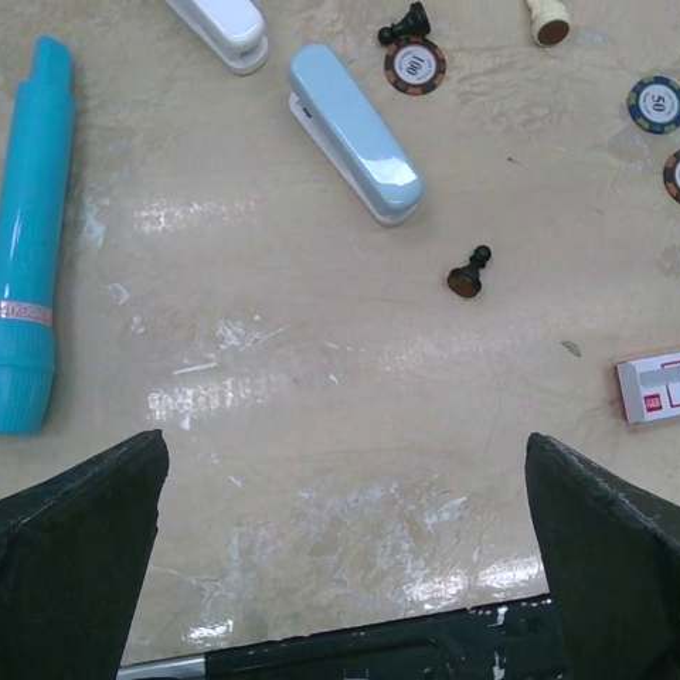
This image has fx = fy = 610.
With respect to the gripper tips, the lateral displacement of the bright blue marker is 186 millimetres to the left.
The gripper's remaining advance to be level with the bright blue marker is 183 millimetres.
